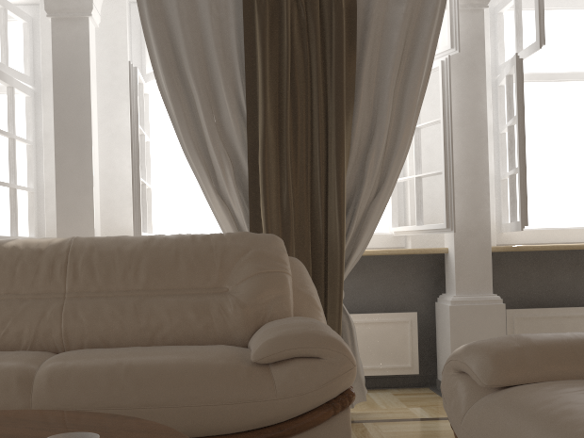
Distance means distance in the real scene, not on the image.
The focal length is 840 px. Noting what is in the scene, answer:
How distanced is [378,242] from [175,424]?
2.54 metres

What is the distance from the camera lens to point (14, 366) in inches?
106

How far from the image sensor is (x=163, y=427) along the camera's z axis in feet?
6.63

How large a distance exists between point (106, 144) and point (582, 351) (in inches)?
127

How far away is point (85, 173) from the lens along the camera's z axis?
4.39m

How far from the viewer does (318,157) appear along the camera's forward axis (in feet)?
13.3

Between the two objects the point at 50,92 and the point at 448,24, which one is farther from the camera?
the point at 50,92

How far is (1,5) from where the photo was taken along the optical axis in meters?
4.45

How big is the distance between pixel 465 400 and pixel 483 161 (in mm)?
2511

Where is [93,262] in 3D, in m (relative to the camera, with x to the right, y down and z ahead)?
(-0.79, 0.17, 3.30)

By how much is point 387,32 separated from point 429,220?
1210 mm

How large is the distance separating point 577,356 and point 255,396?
3.28 feet

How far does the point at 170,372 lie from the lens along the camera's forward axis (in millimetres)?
2685

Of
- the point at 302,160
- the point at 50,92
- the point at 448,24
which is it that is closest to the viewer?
the point at 302,160

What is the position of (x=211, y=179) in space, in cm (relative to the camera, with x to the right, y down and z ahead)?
(-40, -19, 412)

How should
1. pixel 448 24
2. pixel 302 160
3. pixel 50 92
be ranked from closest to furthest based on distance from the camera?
pixel 302 160, pixel 448 24, pixel 50 92

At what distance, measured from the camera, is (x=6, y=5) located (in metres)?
4.51

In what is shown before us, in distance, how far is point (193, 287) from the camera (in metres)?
3.29

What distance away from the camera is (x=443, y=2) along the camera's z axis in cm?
420

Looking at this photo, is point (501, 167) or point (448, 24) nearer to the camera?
point (448, 24)

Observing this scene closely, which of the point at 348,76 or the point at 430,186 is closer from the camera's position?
the point at 348,76

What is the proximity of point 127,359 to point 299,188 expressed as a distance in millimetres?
1560

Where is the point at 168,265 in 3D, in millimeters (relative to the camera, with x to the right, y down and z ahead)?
(-494, 184, 3308)
